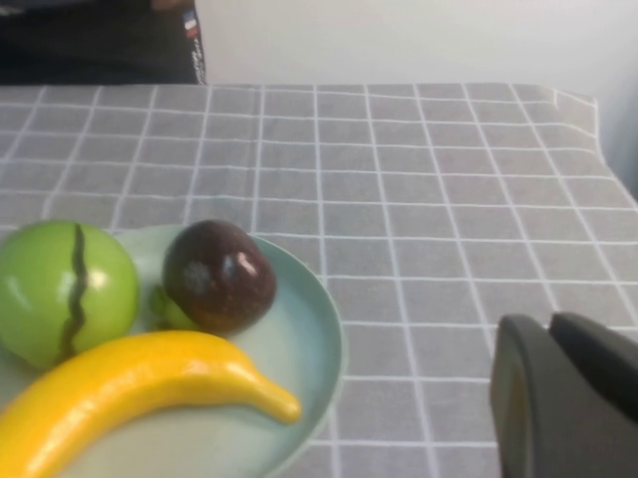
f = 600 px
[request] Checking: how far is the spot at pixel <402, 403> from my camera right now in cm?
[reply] 32.7
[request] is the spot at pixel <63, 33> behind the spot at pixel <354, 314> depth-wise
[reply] yes
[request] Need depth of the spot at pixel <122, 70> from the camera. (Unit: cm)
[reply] 63.0
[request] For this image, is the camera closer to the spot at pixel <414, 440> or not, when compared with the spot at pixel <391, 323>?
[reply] yes
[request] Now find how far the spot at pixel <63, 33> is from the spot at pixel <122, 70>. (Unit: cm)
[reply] 6.4
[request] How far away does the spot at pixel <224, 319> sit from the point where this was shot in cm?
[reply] 32.7
